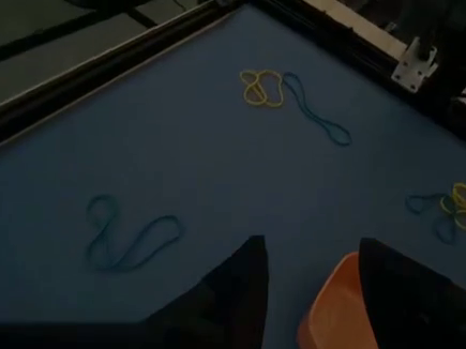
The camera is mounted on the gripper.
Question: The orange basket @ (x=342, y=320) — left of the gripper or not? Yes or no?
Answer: No.

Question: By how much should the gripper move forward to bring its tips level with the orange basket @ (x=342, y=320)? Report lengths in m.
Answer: 0.178

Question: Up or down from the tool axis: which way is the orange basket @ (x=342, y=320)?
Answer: down

